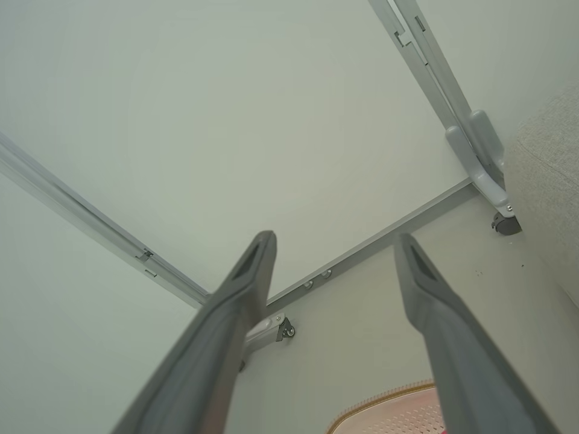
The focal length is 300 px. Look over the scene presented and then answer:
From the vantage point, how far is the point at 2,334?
0.665 meters

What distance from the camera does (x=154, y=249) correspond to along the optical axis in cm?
104.3

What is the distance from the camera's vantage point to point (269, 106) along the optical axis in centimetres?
75.2

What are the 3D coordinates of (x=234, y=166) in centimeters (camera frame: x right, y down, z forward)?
(-15.1, -14.2, 85.0)

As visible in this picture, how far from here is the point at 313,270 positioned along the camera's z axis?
100.9cm

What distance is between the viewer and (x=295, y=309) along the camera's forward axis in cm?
108.1

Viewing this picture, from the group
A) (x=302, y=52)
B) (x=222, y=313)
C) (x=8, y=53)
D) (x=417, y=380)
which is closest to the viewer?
(x=222, y=313)

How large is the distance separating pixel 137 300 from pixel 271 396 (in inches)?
18.60

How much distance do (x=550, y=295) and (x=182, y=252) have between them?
100.6 centimetres

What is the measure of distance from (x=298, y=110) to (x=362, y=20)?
24.3cm

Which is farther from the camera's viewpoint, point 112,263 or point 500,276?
point 112,263

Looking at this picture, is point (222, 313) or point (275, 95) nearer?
point (222, 313)

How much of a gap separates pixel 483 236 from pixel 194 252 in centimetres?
87.3

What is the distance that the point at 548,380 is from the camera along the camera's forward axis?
415mm

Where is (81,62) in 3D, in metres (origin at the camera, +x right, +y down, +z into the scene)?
(-0.507, -0.378, 0.758)

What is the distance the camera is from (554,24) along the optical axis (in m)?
0.558

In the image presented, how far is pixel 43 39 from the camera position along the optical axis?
0.739 m

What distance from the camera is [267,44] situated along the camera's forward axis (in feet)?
2.234

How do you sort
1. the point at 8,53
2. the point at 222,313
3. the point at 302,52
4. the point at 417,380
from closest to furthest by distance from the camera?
the point at 222,313, the point at 417,380, the point at 302,52, the point at 8,53

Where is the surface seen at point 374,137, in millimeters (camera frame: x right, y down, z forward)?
(223, -209, 755)

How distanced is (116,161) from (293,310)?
29.15 inches

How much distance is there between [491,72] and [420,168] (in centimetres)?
27.6
